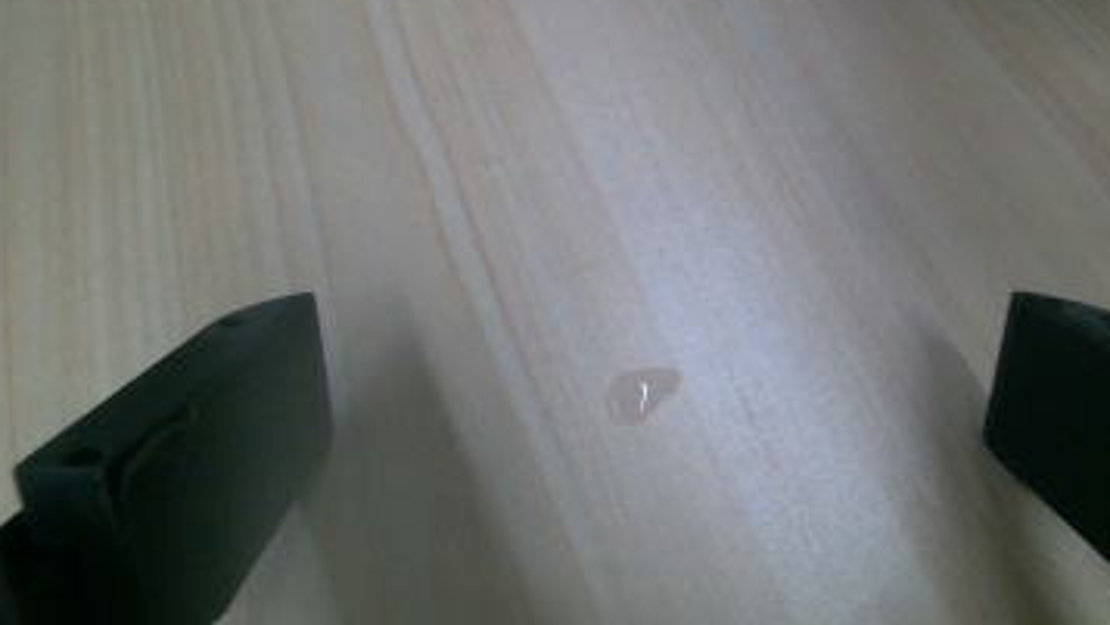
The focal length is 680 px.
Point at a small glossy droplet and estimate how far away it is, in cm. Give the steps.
Location: (645, 387)
Opposite edges: (613, 414), (667, 367)
Apparent size = √((667 - 613)² + (414 - 367)²) = 72 px
Real size ≈ 1.1 cm
Distance from the camera = focal length · real size / apparent size = 680 · 1.1 / 72 = 10.4 cm
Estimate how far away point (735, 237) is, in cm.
11.1
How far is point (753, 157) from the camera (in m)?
0.12
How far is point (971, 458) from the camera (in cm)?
9.5
